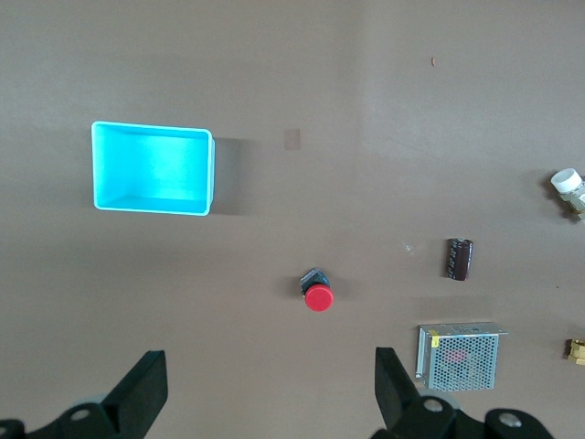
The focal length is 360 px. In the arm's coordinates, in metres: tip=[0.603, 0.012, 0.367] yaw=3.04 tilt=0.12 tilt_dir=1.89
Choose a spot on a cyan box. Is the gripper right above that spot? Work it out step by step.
Cyan box: pixel (208, 168)
Where the gripper would land: (276, 215)
Offset right in the image: about -0.085 m
Offset up in the image: about 0.075 m
Image right, in the arm's axes = (cos(yaw), sin(yaw)) = (cos(3.04), sin(3.04)) = (-0.995, 0.101)
Image up, in the arm's axes = (-sin(yaw), cos(yaw)) = (-0.101, -0.995)
Move = offset right * image right + offset up * image up = -0.085 * (-0.995, 0.101) + 0.075 * (-0.101, -0.995) = (0.077, -0.083) m
New position = tip + move = (0.603, 0.012) + (0.077, -0.083) = (0.680, -0.071) m
Length of the move = sqrt(0.077^2 + (-0.083)^2) = 0.113 m
Lined up (within 0.02 m)? 0.113 >= 0.02, so no
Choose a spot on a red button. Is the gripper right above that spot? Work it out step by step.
Red button: pixel (319, 296)
Where the gripper would land: (276, 215)
Offset right in the image: about 0.057 m
Offset up in the image: about -0.101 m
Image right, in the arm's axes = (cos(yaw), sin(yaw)) = (cos(3.04), sin(3.04)) = (-0.995, 0.101)
Image up, in the arm's axes = (-sin(yaw), cos(yaw)) = (-0.101, -0.995)
Move = offset right * image right + offset up * image up = 0.057 * (-0.995, 0.101) + (-0.101) * (-0.101, -0.995) = (-0.047, 0.106) m
New position = tip + move = (0.603, 0.012) + (-0.047, 0.106) = (0.556, 0.118) m
Length of the move = sqrt((-0.047)^2 + 0.106^2) = 0.116 m
Lined up (within 0.02 m)? 0.116 >= 0.02, so no
